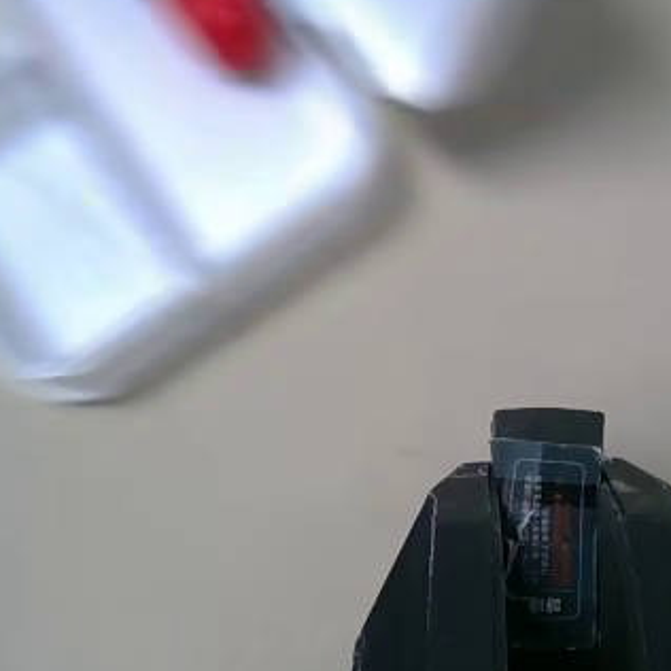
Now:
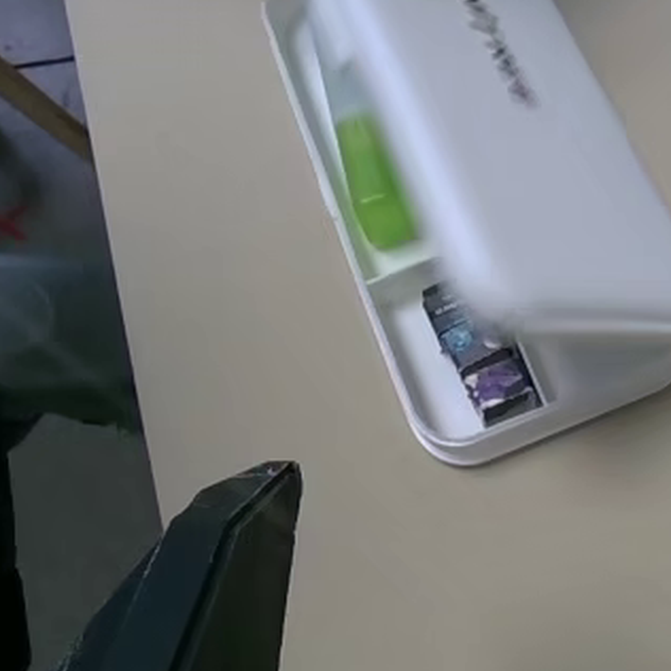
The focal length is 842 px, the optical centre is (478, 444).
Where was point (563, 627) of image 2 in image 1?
[297, 602]
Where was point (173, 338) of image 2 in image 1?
out of view
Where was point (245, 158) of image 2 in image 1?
out of view
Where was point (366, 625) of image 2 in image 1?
out of view
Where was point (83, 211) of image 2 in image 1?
out of view
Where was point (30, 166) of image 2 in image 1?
out of view
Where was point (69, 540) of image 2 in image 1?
out of view
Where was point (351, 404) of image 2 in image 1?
out of view
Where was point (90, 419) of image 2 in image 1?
out of view
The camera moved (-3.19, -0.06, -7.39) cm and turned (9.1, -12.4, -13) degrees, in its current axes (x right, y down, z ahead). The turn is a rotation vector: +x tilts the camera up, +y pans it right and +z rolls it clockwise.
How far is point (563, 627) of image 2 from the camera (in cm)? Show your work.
In image 1: (297, 602)
Lens distortion: small
Without the rotation = (297, 602) rotated by (-9.1, 12.4, 13) degrees = (431, 713)
Disparity in x = 431 - 563 = -132 px
Pixels from centre = 431 - 478 = -47 px
Depth = (focal length * move right - pixels from centre * move ahead) / disparity = (842 * (-3.19) - (-47) * (-7.39)) / (-132) = (-2685.98 - 347.33) / (-132) = -3033.31 / (-132) = 23.0 cm
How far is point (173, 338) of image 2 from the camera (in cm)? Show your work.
In image 1: out of view, so can't triangulate
Depth: about 27.4 cm
